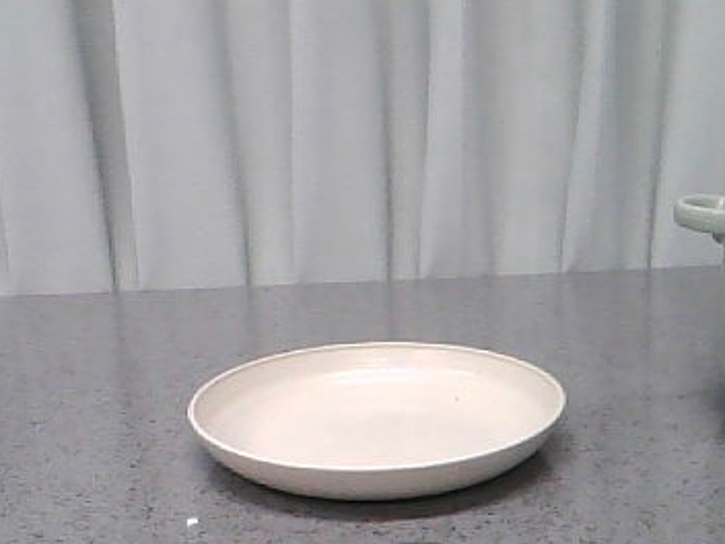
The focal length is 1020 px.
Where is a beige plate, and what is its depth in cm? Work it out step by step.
Position in the image: (361, 419)
Edge pixels: (190, 420), (555, 420)
Size in the image = 555 − 190 = 365 px
Physical size ≈ 18.9 cm
Depth = focal length × physical size / size in the image = 1020 × 18.9 / 365 = 52.8 cm
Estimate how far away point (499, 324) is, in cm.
78.2
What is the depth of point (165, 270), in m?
0.929
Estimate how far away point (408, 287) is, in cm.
91.1
